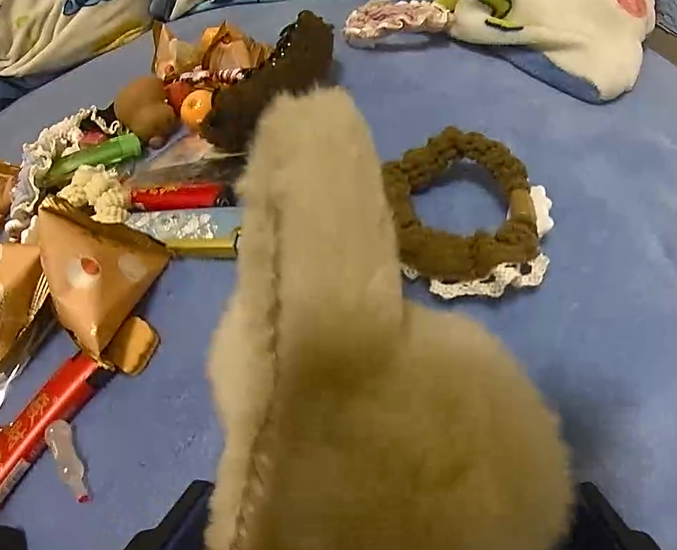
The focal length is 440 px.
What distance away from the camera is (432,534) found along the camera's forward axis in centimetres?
6.3

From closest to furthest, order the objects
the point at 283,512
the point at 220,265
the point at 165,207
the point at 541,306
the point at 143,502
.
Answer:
the point at 283,512 < the point at 143,502 < the point at 541,306 < the point at 220,265 < the point at 165,207

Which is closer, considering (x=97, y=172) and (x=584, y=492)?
(x=584, y=492)

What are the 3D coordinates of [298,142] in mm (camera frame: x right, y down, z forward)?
(-8, -24, 77)

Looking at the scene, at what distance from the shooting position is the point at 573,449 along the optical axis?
0.099 meters

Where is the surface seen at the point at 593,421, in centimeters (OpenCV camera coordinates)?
(7.3, 4.0, 10.3)

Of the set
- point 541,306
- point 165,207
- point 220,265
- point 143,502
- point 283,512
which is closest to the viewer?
point 283,512

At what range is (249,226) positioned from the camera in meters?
0.085

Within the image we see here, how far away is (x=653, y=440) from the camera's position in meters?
0.095

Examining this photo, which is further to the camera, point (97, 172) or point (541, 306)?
point (97, 172)

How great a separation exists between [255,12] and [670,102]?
399mm

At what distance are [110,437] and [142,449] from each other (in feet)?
0.050

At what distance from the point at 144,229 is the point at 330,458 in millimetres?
140

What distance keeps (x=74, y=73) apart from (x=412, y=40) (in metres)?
0.431

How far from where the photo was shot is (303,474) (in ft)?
0.227

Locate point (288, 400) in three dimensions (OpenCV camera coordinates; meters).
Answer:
(-0.009, 0.021, 0.072)

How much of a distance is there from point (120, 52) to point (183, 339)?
473 millimetres

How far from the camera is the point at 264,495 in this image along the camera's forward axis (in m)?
0.069

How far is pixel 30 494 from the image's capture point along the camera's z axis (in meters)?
0.113

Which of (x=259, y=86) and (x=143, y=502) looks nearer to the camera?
(x=143, y=502)

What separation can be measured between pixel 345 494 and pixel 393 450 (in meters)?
0.012

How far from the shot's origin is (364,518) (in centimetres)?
6.6

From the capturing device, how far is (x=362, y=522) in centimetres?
6.6
